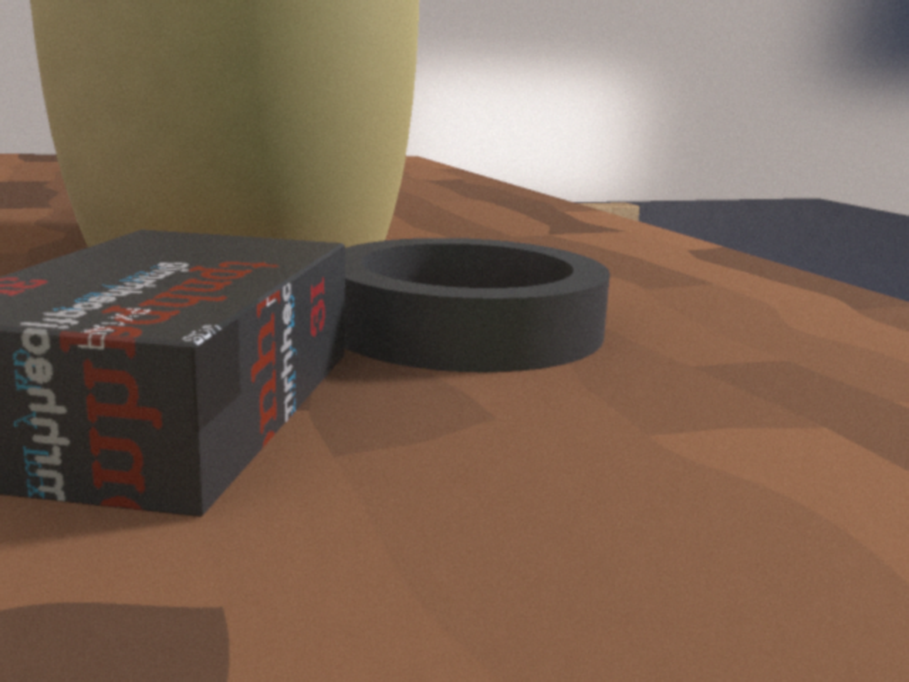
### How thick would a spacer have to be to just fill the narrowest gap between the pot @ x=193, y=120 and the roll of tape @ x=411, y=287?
3.7 cm

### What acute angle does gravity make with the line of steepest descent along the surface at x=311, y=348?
0°

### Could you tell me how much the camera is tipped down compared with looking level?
17°

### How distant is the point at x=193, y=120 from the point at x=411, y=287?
12.7 cm

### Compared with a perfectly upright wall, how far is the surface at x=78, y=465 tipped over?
0°

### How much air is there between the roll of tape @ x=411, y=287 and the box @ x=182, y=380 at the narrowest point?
0.6 cm

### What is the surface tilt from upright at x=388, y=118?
6°

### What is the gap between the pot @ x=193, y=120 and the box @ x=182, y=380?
7.3 cm

